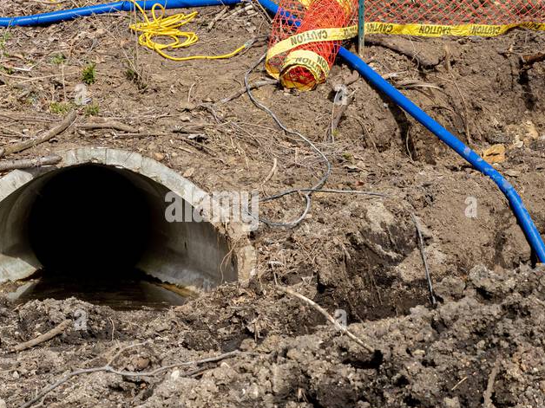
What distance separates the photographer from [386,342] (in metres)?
6.28

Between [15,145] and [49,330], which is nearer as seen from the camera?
[49,330]

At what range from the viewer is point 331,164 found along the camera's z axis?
9356 millimetres

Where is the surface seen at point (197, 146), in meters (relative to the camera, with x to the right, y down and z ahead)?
(-0.67, -0.51, 9.44)

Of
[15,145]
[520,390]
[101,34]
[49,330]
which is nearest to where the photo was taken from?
[520,390]

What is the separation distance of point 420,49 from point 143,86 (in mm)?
2641

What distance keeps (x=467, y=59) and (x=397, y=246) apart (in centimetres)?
267

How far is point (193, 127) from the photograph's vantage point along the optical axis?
9.64 m

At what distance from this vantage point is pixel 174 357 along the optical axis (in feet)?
22.3

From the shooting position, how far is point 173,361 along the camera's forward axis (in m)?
6.67

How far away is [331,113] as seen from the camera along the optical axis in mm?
9824

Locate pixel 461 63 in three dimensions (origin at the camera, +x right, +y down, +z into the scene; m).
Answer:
(1.78, -1.32, 10.27)

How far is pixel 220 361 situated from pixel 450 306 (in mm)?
1453

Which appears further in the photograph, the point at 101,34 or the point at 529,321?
the point at 101,34

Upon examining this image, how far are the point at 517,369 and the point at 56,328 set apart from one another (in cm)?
353

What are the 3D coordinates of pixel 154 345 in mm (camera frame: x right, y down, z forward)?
(-788, 948, 7097)

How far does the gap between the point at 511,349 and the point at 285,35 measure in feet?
17.0

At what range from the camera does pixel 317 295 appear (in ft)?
26.8

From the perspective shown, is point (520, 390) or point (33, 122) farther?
point (33, 122)

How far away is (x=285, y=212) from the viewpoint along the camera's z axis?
8751 mm

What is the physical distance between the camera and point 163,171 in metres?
8.96

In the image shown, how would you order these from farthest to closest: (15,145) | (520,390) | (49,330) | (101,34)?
(101,34), (15,145), (49,330), (520,390)

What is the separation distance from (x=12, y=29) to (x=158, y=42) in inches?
61.7
